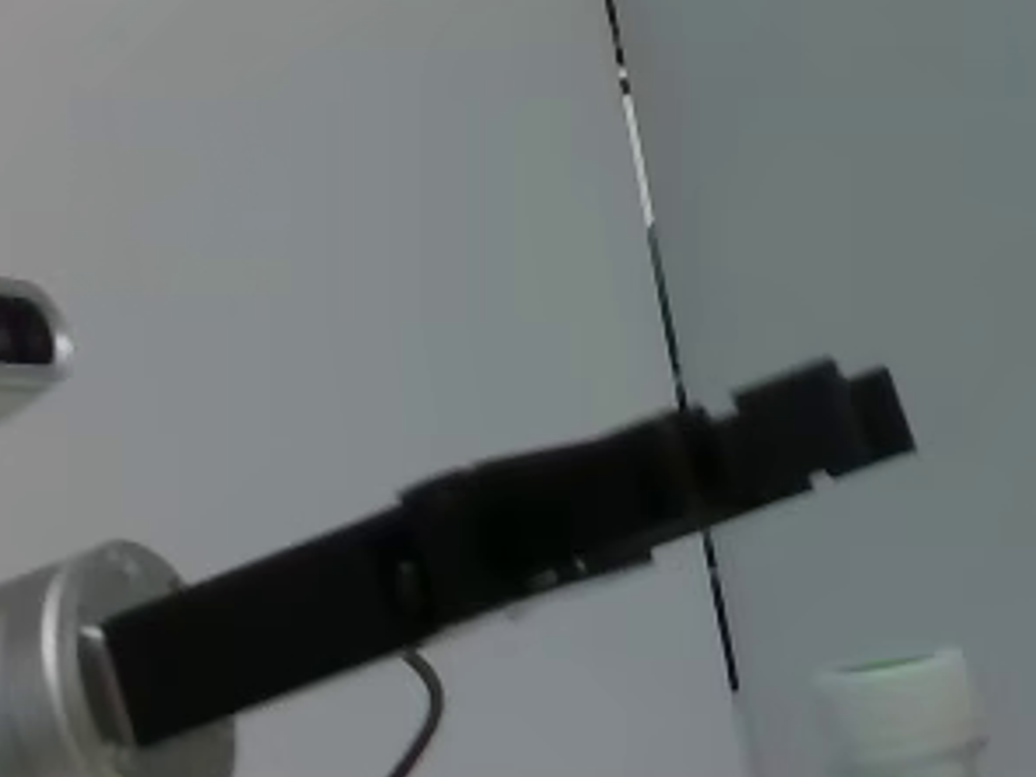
(1) The white cap @ column 904, row 705 less wide than 30 millimeters? Answer yes or no.
Solution: yes
(2) Please tell me the depth of the white cap @ column 904, row 705 as seen from the camera.
Solution: 407 millimeters
(3) How long is the white cap @ column 904, row 705 in actual size?
Solution: 29 millimeters
